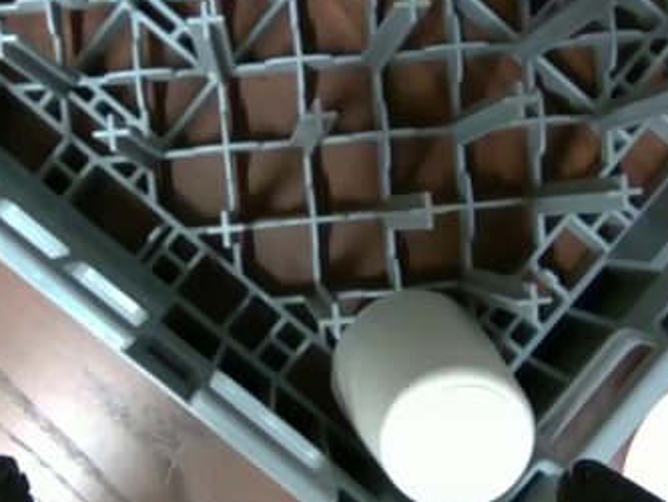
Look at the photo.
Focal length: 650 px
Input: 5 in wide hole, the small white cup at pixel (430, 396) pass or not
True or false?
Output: True
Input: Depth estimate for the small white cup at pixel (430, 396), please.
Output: Roughly 9.1 in from the viewpoint.
